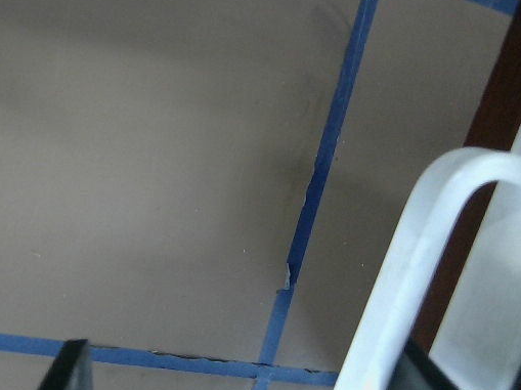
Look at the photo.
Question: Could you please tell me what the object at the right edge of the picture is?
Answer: It is a smooth, white, curved object with a rounded rim, though it is too cropped to say exactly what it is.

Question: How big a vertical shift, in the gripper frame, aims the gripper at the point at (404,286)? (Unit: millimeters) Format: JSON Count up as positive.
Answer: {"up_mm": 29}

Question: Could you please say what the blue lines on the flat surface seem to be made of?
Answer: Seemingly blue adhesive tape

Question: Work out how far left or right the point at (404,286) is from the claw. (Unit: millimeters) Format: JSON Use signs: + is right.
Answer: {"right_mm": 47}

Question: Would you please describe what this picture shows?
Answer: The picture shows a close view of a grey-brown surface crossed by blue lines, with a curved white object and a dark brown strip on the right and blurry dark shapes at the bottom edge.

